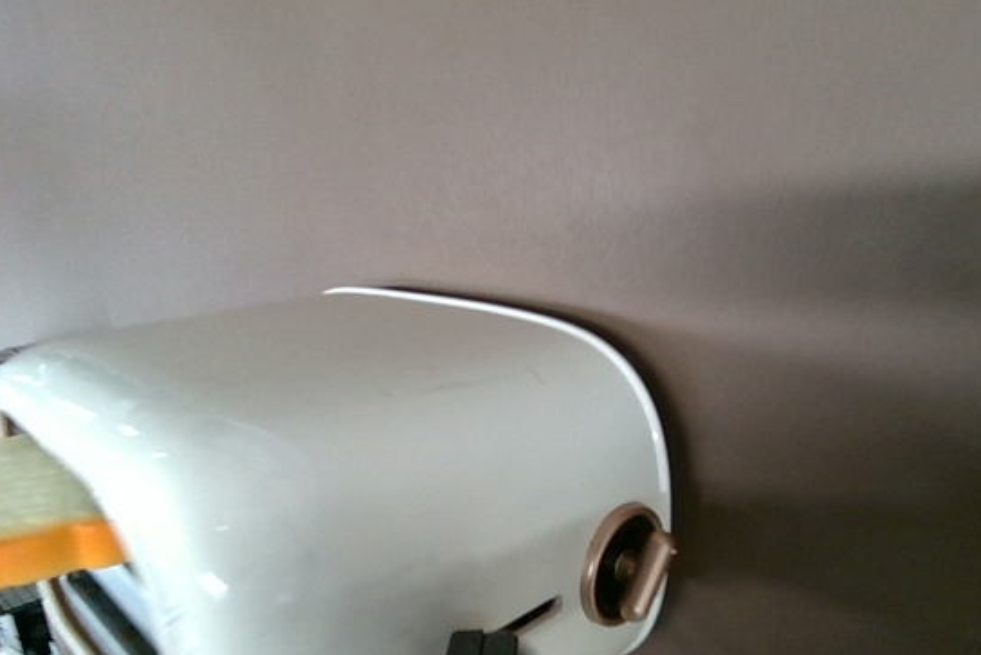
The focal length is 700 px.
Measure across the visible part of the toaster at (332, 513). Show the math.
Actual size ≈ 15.3 cm
Endpoints: (129, 557), (665, 442)
Size in pixels = √((665 - 129)² + (557 - 442)²) = 548 px
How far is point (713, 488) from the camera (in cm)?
23.7
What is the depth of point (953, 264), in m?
0.173
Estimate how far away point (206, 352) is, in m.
0.215
